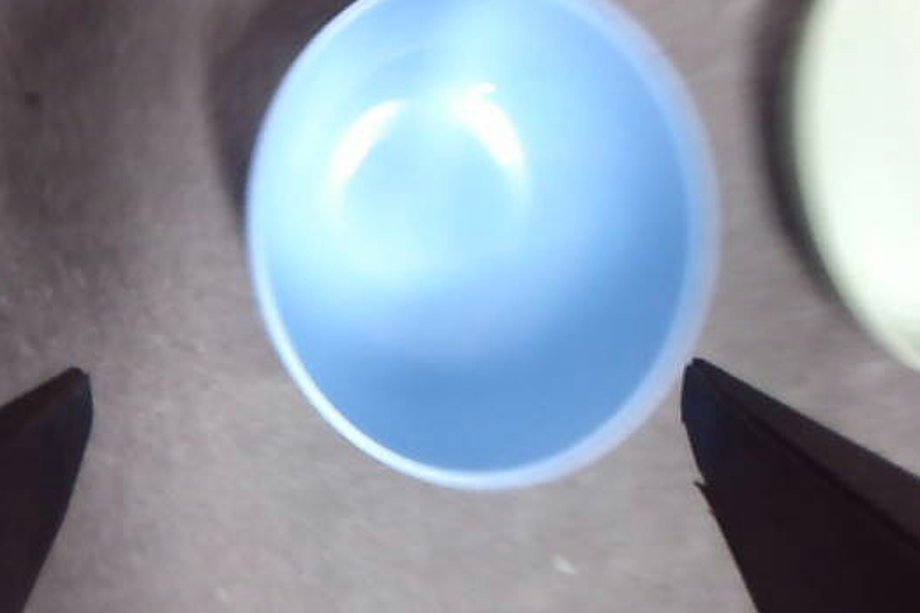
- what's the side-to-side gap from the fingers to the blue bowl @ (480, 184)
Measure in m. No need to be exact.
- 0.03m to the right
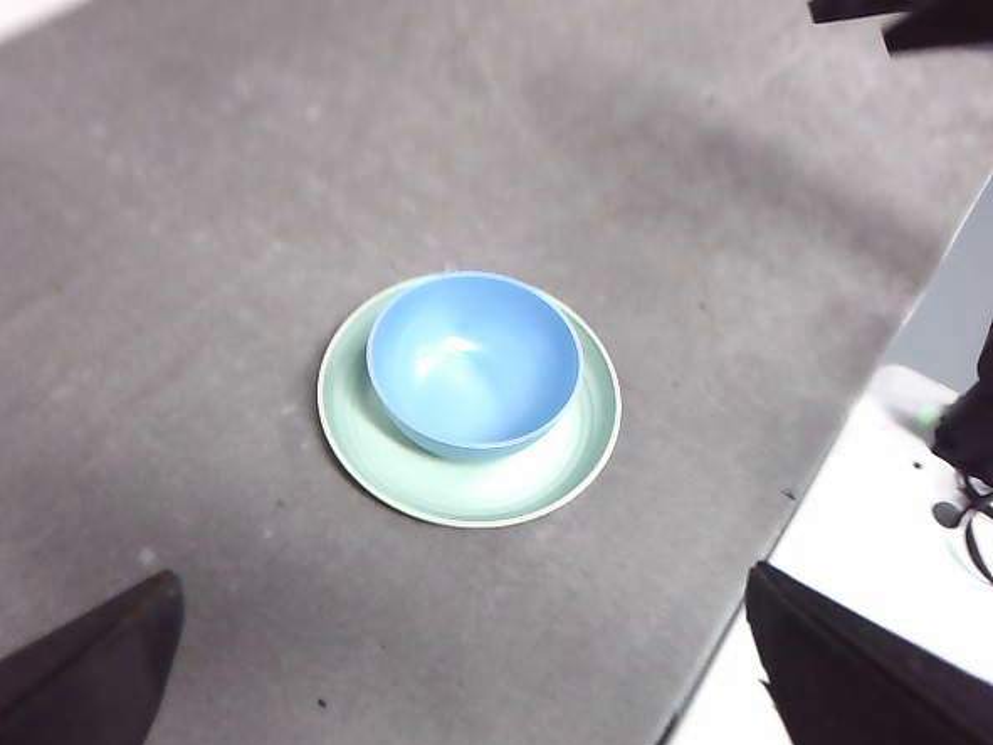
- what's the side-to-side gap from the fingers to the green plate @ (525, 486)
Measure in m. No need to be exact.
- 0.04m to the right
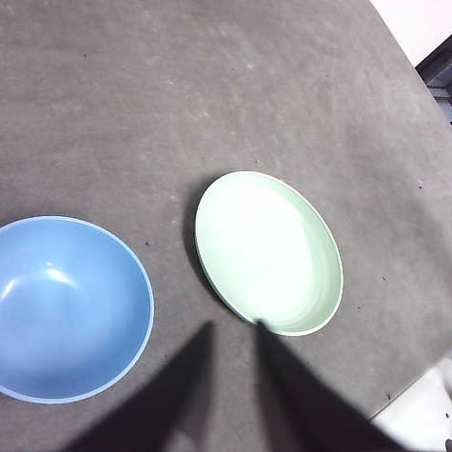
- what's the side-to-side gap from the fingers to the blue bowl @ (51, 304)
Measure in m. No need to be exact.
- 0.15m to the left
